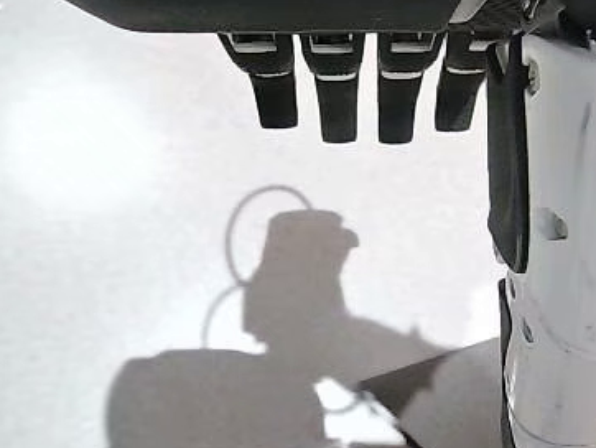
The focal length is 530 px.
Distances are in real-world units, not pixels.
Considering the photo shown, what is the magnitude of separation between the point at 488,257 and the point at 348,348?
0.18 m

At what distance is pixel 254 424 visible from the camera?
541mm

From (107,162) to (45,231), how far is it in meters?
0.09

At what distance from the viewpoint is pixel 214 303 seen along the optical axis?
55.9 centimetres

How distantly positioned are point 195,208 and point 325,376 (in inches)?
8.47

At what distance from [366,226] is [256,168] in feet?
0.44

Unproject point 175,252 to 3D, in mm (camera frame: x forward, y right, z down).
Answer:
(567, -121, 28)

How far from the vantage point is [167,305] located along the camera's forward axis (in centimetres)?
55.8

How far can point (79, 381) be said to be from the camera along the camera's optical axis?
544 mm

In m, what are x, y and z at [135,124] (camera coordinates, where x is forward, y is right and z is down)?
(0.591, -0.170, -0.107)

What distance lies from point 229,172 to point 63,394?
254mm

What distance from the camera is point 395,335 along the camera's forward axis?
22.03 inches

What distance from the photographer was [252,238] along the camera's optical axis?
573 millimetres

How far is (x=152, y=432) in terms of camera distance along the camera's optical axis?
53.8cm

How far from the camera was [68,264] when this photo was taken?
56.2cm

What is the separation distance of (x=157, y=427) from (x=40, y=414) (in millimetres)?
103

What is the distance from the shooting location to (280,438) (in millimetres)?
539

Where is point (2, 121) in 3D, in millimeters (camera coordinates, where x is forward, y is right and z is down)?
(587, -298, -107)
